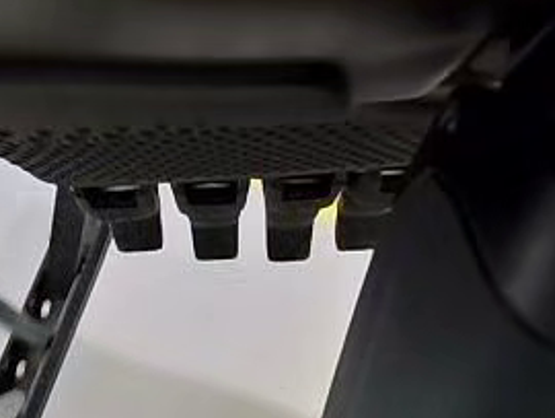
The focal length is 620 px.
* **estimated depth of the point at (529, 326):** 61 mm
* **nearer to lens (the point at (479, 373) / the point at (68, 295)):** The point at (479, 373)
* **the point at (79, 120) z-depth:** 69 mm
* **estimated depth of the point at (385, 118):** 77 mm
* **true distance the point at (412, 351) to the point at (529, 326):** 14 mm
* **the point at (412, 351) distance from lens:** 71 mm
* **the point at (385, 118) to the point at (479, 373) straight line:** 31 mm
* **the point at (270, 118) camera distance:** 69 mm
